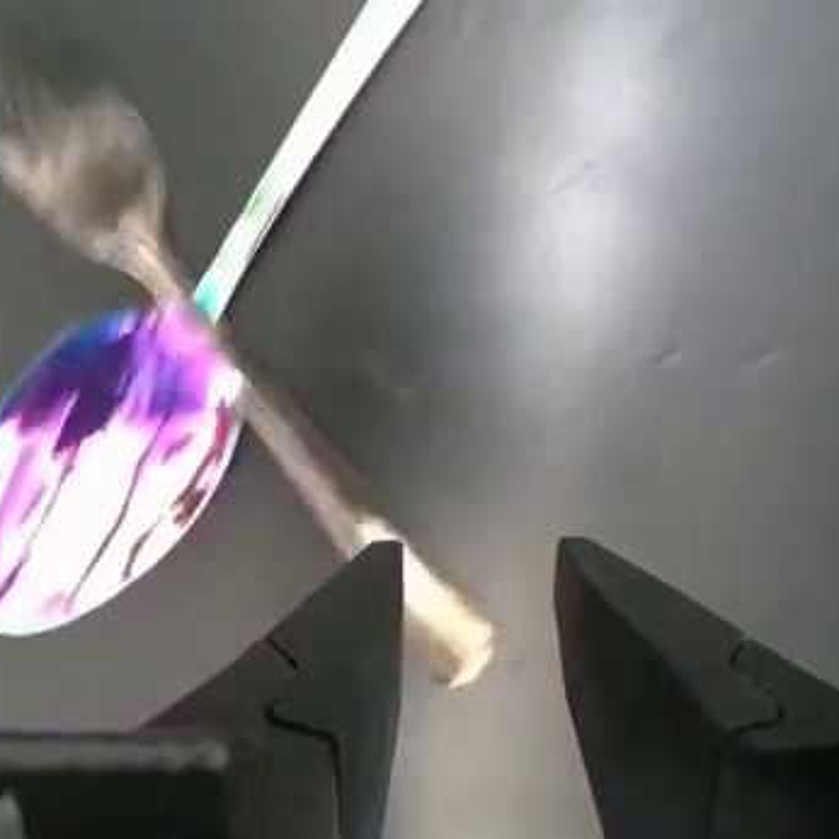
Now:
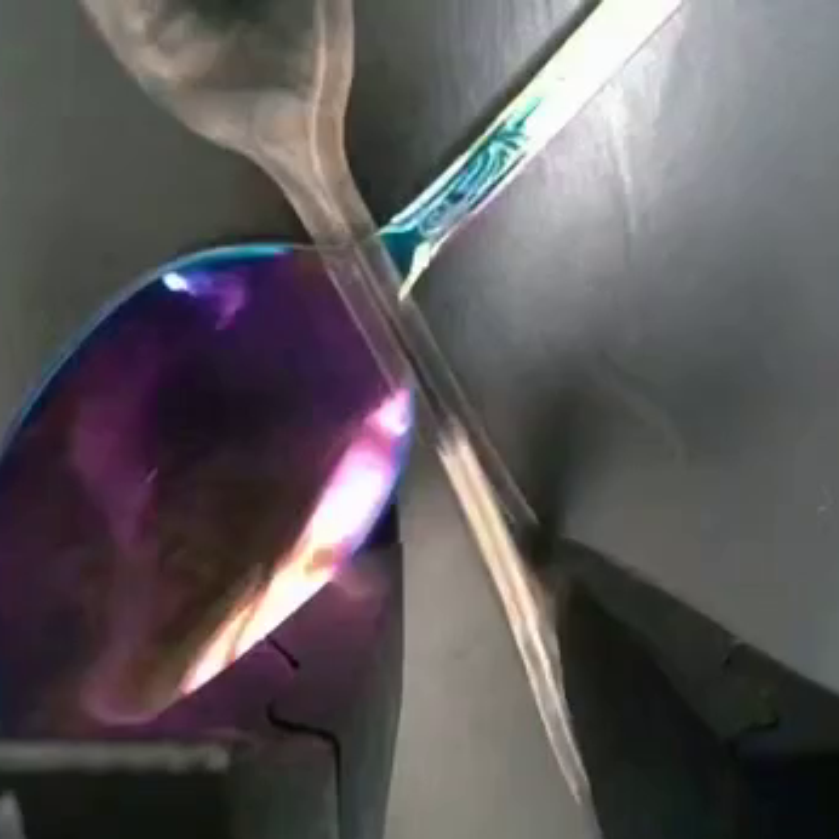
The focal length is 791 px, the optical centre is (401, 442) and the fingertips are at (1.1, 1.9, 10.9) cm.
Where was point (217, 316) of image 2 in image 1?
[101, 357]
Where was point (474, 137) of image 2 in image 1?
[244, 212]
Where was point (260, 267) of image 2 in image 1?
[127, 318]
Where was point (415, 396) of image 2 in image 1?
[236, 387]
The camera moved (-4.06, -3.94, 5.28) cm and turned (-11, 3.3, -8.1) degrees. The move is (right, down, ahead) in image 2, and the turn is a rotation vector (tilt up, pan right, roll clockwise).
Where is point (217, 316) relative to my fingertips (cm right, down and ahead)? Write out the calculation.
In image 1: (101, 357)
Lens distortion: small
Corrected for the turn = (101, 357) rotated by (11, -3.3, 8.1) degrees = (60, 146)
Shift in y = 146 - 316 = -170 px
Pixels from centre = 146 - 442 = -296 px
Depth = (focal length * move down - pixels from centre * move ahead) / shift = (791 * (-3.94) - (-296) * 5.28) / (-170) = (-3116.54 - (-1562.88)) / (-170) = -1553.66 / (-170) = 9.1 cm
Right of the camera = (x - centre x) * depth / focal length = (217 - 401) * 9.1 / 791 = -2.1 cm
Down from the camera = (y - centre y) * depth / focal length = (316 - 442) * 9.1 / 791 = -1.4 cm
From the fingertips = (right, down, depth) - fingertips = (-2.1, -1.4, 9.1) - (1.1, 1.9, 10.9) = (-3.2, -3.3, -1.8) cm
Would the fingertips close on that exact spot? no
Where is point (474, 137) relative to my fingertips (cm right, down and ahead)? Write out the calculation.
In image 1: (244, 212)
Lens distortion: small
Corrected for the turn = (244, 212) rotated by (11, -3.3, 8.1) degrees = (230, 5)
Shift in x = 230 - 474 = -244 px
Pixels from centre = 230 - 401 = -171 px
Depth = (focal length * move right - pixels from centre * move ahead) / shift = (791 * (-4.06) - (-171) * 5.28) / (-244) = (-3211.46 - (-902.88)) / (-244) = -2308.58 / (-244) = 9.5 cm
Right of the camera = (x - centre x) * depth / focal length = (474 - 401) * 9.5 / 791 = 0.9 cm
Down from the camera = (y - centre y) * depth / focal length = (137 - 442) * 9.5 / 791 = -3.7 cm
From the fingertips = (right, down, depth) - fingertips = (0.9, -3.7, 9.5) - (1.1, 1.9, 10.9) = (-0.2, -5.6, -1.4) cm
Would the fingertips close on that exact spot? no
